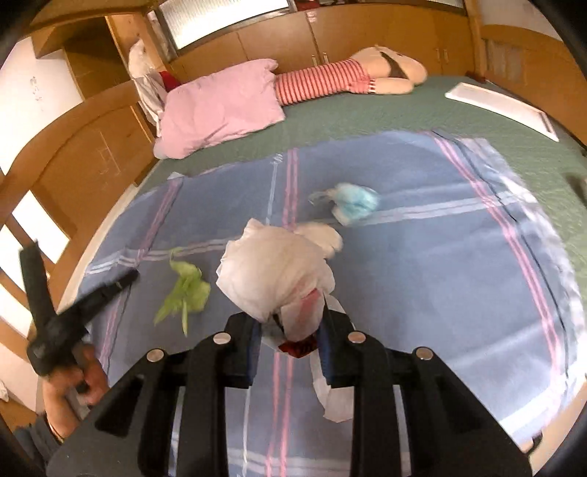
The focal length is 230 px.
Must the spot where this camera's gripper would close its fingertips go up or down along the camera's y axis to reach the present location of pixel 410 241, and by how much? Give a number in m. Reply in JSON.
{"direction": "up", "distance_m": 0.033}

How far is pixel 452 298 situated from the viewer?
199 mm

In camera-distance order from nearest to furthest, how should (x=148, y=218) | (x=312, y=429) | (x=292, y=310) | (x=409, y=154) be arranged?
(x=292, y=310), (x=312, y=429), (x=409, y=154), (x=148, y=218)

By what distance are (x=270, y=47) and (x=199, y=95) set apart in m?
0.540

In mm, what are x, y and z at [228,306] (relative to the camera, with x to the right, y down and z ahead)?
(-82, 90, 283)

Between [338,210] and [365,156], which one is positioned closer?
[338,210]

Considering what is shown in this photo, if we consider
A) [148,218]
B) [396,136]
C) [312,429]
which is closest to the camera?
[312,429]

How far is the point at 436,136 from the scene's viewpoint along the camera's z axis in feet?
1.281

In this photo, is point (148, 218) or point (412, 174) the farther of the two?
point (148, 218)

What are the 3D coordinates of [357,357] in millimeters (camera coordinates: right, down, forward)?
(23, 41, 67)

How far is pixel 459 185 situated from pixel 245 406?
0.442m

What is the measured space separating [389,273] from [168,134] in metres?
0.894

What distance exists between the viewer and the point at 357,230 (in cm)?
30.5

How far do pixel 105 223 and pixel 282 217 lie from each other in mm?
699

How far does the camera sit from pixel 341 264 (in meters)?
0.277

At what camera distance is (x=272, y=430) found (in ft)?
0.539

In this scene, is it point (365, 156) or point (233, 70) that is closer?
point (365, 156)

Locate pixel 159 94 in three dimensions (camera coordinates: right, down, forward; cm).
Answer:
(-69.0, -75.8, 85.9)

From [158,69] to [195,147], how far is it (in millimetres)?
792

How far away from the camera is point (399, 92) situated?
26.13 inches

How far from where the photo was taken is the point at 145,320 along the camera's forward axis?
301 millimetres

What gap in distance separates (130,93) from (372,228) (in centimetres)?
115.7

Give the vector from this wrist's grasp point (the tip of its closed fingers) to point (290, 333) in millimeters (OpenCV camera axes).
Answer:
(-1, 4, -40)

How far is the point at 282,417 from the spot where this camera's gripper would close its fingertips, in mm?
148

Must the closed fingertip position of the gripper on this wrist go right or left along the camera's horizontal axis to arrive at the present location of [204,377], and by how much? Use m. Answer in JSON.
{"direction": "left", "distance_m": 0.027}

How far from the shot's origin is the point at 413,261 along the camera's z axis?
0.811ft

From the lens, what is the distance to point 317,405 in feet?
0.571
